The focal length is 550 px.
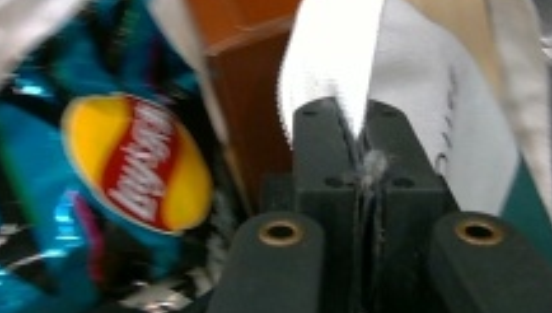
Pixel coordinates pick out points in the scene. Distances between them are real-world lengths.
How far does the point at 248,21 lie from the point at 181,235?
0.07m

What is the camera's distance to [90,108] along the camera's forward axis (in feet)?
0.62

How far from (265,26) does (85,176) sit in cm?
7.2

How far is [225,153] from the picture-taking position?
223 mm

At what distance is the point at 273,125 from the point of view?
7.58 inches

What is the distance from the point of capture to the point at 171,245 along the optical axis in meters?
0.18

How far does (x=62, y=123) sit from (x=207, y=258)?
0.07 metres

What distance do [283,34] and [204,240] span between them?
7.6cm

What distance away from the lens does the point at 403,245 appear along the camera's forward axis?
80mm

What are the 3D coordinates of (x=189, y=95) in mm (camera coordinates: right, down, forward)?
(-35, -25, 225)

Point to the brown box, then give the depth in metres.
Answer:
(240, 16), 0.176 metres

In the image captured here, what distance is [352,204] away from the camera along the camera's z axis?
7.9 centimetres

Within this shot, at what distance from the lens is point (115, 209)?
0.569 ft

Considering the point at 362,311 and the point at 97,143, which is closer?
the point at 362,311

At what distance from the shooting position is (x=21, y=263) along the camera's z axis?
0.506 feet

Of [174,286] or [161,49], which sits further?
[161,49]

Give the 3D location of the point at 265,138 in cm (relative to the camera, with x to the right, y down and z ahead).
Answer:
(-0.3, -0.7, 19.5)

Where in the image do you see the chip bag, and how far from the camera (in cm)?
(77, 181), 17.1 cm

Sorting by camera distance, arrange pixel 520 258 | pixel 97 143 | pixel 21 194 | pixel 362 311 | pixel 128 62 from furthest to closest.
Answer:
pixel 128 62, pixel 97 143, pixel 21 194, pixel 362 311, pixel 520 258
